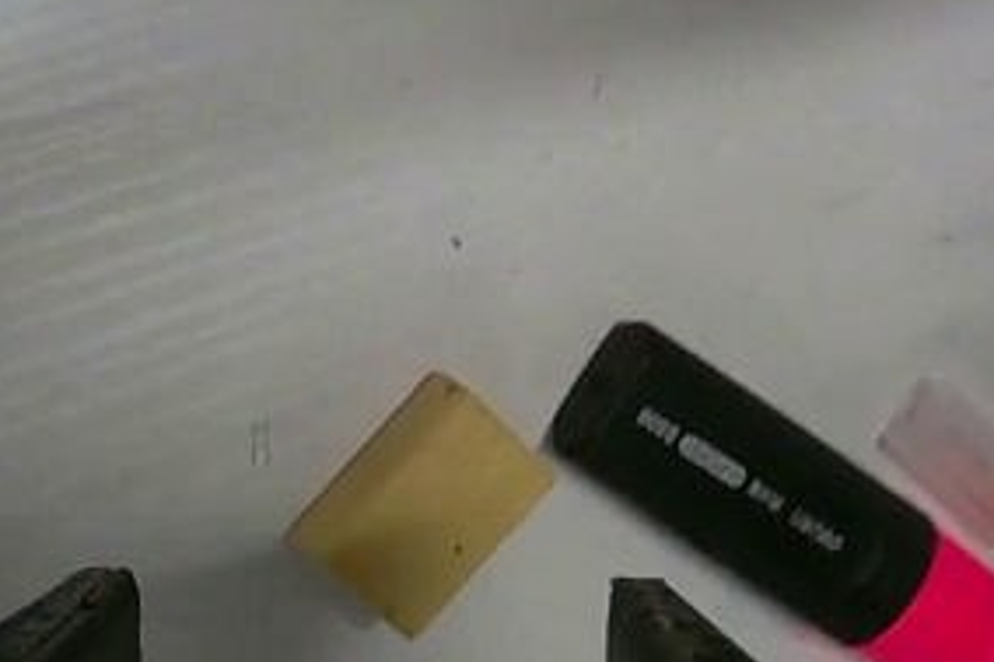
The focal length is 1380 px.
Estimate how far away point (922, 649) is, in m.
0.24
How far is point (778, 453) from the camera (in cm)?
21.7
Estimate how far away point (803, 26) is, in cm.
20.8
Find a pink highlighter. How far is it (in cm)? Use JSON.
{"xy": [656, 422], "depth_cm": 20.6}
